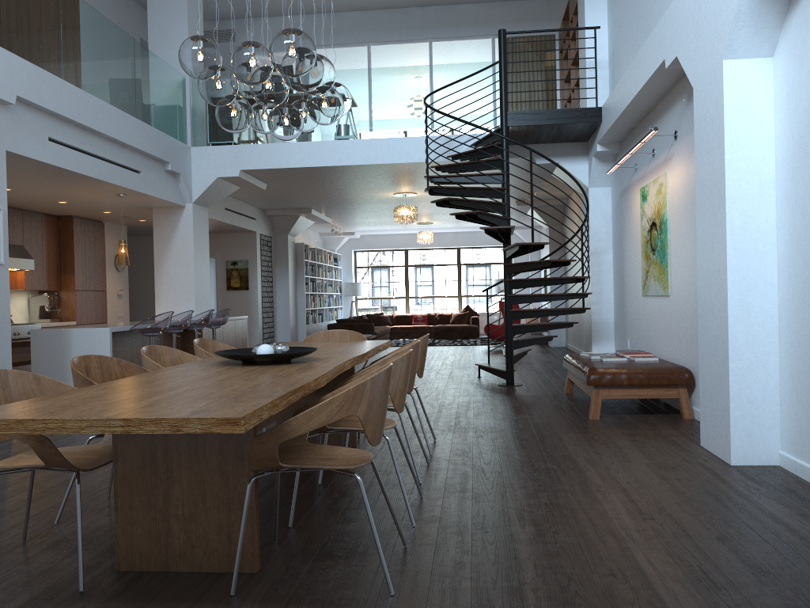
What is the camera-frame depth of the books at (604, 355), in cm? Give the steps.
Edges: (589, 355), (616, 354)
Physical size parallel to the image plane ≈ 27.3 cm
Size in the image = √((616 - 589)² + (355 - 354)²) = 27 px
Focal length ≈ 700 px
Distance from the camera = focal length × physical size / size in the image = 700 × 27.3 / 27 = 707.8 cm
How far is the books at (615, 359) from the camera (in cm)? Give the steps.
Edges: (600, 359), (627, 359)
Physical size parallel to the image plane ≈ 26.2 cm
Size in the image = 627 - 600 = 27 px
Distance from the camera = focal length × physical size / size in the image = 700 × 26.2 / 27 = 679.3 cm
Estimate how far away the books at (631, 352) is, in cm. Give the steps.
Edges: (617, 353), (649, 353)
Physical size parallel to the image plane ≈ 33.6 cm
Size in the image = 649 - 617 = 32 px
Distance from the camera = focal length × physical size / size in the image = 700 × 33.6 / 32 = 735.0 cm
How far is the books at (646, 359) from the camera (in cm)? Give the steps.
Edges: (631, 359), (659, 359)
Physical size parallel to the image plane ≈ 26.9 cm
Size in the image = 659 - 631 = 28 px
Distance from the camera = focal length × physical size / size in the image = 700 × 26.9 / 28 = 672.5 cm
